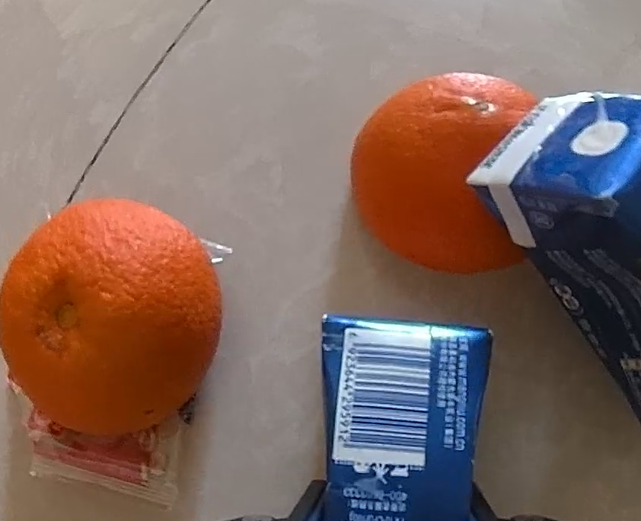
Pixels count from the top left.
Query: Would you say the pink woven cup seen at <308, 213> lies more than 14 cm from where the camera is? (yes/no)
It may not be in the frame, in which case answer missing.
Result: missing
Query: What's the depth to the orange seen at <431, 177>? It may not be in the frame, in which case answer missing.
Result: Looks like 18.8 cm.
Query: Find a red-and-white snack packet. Give the pixel, then the depth in cm. It may not be in the frame, in which case answer missing.
Result: <103, 465>, 19.5 cm
Query: Tell me: the point at <272, 441> or the blue drink carton, which is nearer the camera? It may not be in the frame, in which case answer missing.
Result: The blue drink carton is closest.
Query: The point at <174, 119> from the point at <601, 451>, distance?
Result: Around 22.5 cm.
